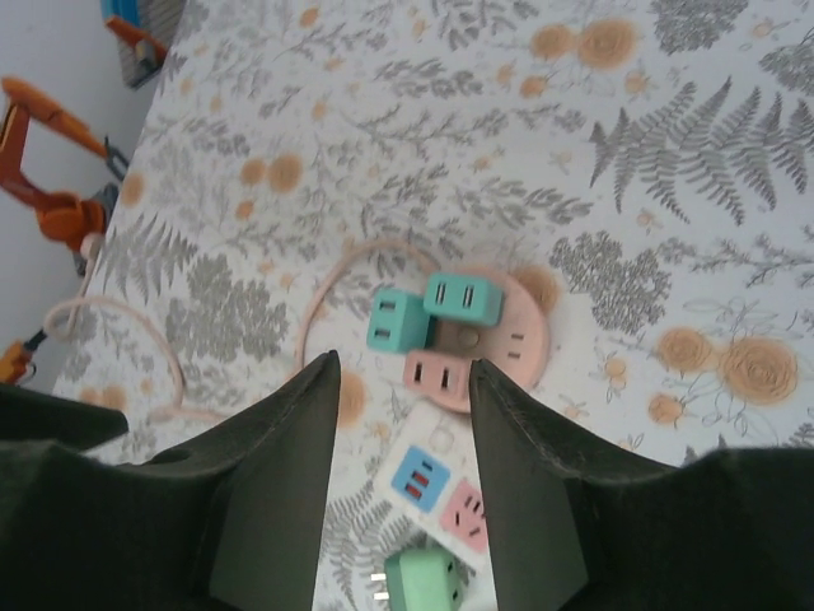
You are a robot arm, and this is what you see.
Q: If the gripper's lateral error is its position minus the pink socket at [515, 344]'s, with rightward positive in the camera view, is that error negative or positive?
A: negative
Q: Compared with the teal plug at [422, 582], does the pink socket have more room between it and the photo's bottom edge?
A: yes
